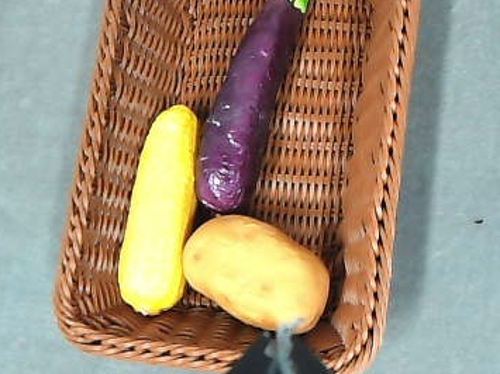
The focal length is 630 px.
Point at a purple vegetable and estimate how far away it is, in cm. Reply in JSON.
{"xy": [235, 128], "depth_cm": 37.8}
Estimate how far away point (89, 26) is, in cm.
46.7
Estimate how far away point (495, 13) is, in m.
0.424
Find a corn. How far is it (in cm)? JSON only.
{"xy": [164, 197], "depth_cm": 38.1}
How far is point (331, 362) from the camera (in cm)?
33.7
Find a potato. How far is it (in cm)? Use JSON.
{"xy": [241, 260], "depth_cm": 34.9}
